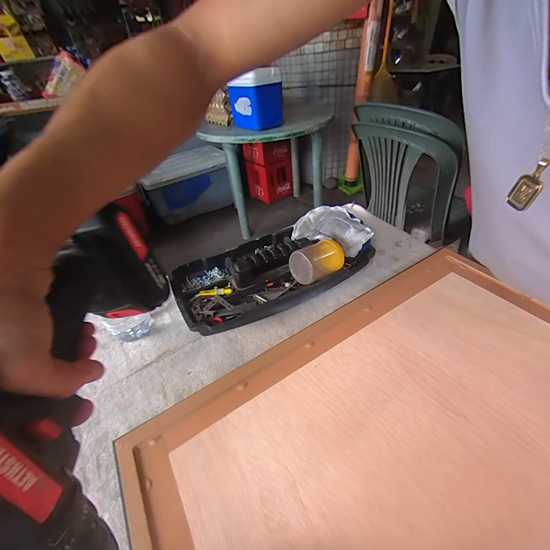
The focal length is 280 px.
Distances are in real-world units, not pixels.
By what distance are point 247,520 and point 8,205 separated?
1.031 feet

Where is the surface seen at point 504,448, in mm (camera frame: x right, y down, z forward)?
(242, 183, 297)

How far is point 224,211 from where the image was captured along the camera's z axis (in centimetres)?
255.4

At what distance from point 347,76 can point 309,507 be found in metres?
2.615

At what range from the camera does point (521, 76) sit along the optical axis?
0.177 meters

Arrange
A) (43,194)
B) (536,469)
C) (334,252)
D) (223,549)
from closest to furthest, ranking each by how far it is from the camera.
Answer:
(43,194) → (223,549) → (536,469) → (334,252)

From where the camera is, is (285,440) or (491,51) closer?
(491,51)

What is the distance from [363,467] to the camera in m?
0.287

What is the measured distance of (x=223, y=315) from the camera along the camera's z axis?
0.458 m

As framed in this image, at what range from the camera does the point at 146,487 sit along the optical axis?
294mm

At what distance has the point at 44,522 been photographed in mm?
140

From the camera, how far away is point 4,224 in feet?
0.480

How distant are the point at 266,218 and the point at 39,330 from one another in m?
2.365

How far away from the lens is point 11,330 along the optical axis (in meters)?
0.136

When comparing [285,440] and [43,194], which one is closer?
[43,194]

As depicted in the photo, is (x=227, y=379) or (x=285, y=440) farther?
(x=227, y=379)

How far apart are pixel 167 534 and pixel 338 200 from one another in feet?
9.294

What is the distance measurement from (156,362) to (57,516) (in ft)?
0.940

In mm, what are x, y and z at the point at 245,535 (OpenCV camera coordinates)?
(-27, 238, 257)

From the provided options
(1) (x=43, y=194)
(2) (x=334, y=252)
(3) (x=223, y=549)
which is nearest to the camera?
(1) (x=43, y=194)

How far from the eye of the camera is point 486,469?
0.932 feet

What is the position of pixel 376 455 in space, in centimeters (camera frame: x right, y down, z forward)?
(10.7, 18.9, 29.5)

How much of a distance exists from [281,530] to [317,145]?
1908 mm
